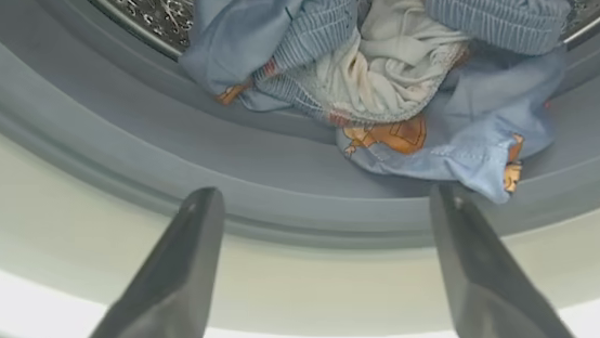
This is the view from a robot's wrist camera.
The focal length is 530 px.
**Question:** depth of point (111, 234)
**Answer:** 22.1 cm

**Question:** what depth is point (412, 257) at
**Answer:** 23.1 cm

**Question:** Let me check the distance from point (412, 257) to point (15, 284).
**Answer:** 16.6 cm

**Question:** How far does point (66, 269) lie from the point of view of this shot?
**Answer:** 22.7 cm

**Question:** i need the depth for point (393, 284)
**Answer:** 23.3 cm

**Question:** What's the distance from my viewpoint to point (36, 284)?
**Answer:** 22.4 cm

